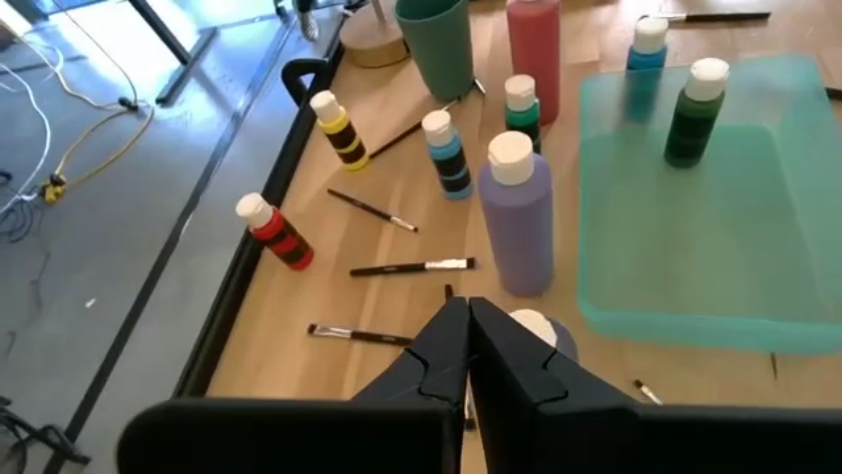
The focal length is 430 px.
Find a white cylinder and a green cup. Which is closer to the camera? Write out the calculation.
White cylinder: pixel (509, 146), depth ≈ 26.1 cm
Green cup: pixel (434, 21), depth ≈ 45.0 cm
Comparison: 26.1 < 45.0
Closer to the camera: white cylinder
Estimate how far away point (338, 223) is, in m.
0.489
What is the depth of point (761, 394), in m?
0.295
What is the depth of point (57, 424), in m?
1.487
